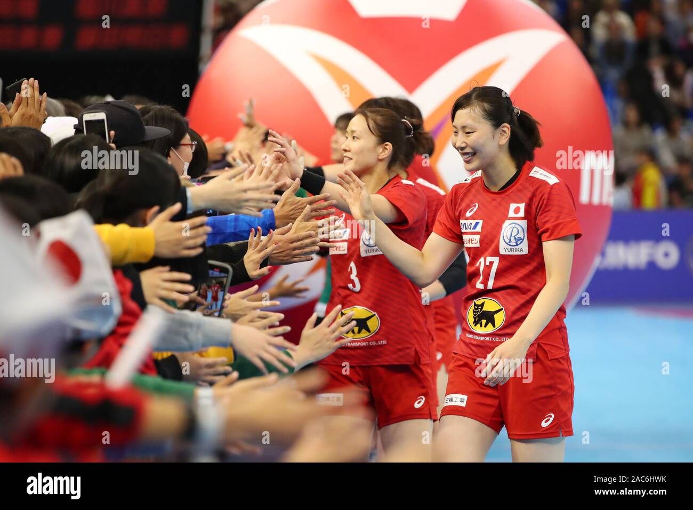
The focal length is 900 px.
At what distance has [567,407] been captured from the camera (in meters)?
3.61

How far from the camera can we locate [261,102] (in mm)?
5594

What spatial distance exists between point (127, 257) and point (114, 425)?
2.38ft

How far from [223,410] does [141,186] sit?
3.25 ft

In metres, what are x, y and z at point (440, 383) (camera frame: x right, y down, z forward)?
(0.53, 0.72, 5.04)

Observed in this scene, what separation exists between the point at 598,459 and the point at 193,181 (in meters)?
3.06

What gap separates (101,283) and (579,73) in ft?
14.8

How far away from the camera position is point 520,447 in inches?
141

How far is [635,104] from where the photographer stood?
13953mm

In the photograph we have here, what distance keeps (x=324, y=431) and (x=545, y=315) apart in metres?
1.75

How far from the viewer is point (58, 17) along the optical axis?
25.5 feet

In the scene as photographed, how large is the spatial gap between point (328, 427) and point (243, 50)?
4331 mm

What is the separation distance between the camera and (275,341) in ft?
9.33

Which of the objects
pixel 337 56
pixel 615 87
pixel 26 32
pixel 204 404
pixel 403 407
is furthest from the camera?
pixel 615 87

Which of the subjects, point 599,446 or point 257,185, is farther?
point 599,446

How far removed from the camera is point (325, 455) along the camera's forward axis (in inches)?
73.0

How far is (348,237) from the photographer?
13.9ft

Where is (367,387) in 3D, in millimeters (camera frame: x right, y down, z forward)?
(98, 618, 4195)

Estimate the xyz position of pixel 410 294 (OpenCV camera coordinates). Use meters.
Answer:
(0.30, 0.18, 4.24)

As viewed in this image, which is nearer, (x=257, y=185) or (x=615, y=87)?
(x=257, y=185)

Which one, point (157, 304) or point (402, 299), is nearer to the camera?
point (157, 304)

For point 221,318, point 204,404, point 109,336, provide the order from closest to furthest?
1. point 204,404
2. point 109,336
3. point 221,318
